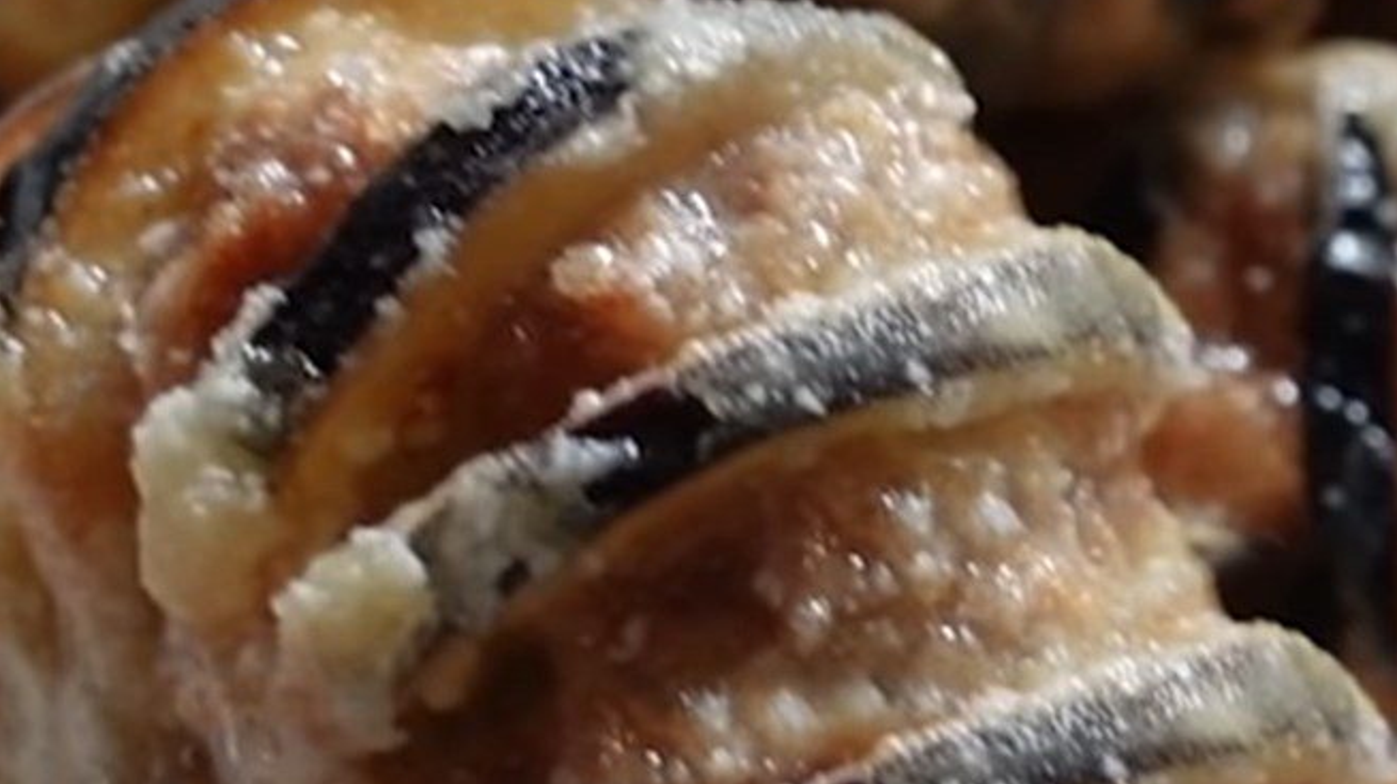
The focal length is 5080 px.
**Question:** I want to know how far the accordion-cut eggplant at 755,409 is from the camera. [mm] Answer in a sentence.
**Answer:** The depth is 180 mm.

